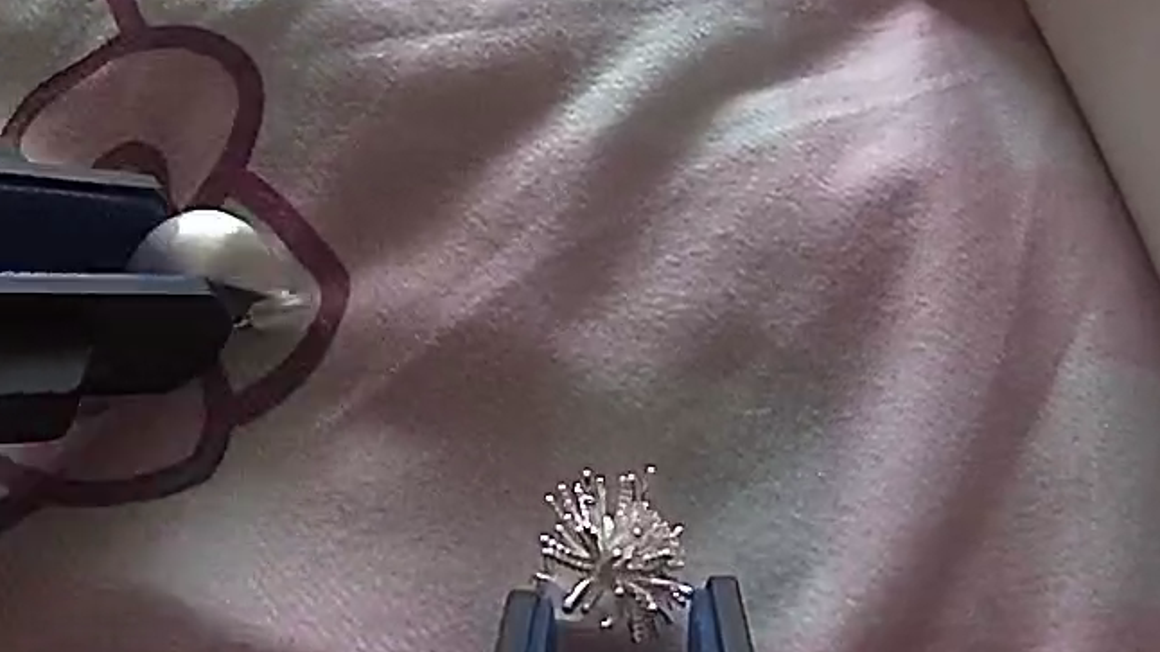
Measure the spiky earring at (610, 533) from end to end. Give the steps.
True size: about 1.9 cm
Edge pixels: (609, 477), (614, 632)
Apparent size = sqrt((614 - 609)^2 + (632 - 477)^2) = 155 px
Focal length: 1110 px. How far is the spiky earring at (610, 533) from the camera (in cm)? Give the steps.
Depth = focal length * true size / apparent size = 1110 * 1.9 / 155 = 13.6 cm
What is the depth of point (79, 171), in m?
0.134
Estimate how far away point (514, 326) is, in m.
0.143
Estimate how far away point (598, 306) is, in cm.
14.4
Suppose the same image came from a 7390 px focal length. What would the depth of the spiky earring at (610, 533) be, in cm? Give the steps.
Depth = focal length * true size / apparent size = 7390 * 1.9 / 155 = 90.6 cm
